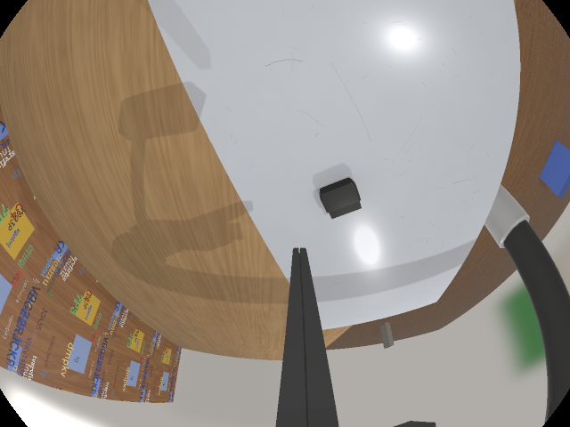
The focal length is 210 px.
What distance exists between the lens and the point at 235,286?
12.56 inches

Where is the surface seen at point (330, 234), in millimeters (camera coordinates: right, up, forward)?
(52, -24, 233)

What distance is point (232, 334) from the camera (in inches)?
21.05

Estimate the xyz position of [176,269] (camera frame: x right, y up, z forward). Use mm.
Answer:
(-172, -89, 293)

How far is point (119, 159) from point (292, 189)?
0.603 ft

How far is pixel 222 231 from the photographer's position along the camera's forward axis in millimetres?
232

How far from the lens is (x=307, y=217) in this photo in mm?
215

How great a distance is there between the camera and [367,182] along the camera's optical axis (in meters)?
0.185

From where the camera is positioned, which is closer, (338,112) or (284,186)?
(338,112)

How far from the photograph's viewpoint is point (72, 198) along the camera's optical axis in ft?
0.640

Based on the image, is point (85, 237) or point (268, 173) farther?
point (85, 237)

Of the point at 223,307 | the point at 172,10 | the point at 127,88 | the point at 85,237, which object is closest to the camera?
the point at 172,10

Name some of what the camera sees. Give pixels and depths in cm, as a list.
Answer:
- plug (340, 197): 18.4 cm

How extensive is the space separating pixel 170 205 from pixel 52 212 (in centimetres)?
31.3

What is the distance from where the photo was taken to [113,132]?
144 millimetres

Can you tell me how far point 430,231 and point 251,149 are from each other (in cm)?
24.6

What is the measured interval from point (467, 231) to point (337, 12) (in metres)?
0.330

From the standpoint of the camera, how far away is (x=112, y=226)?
231mm
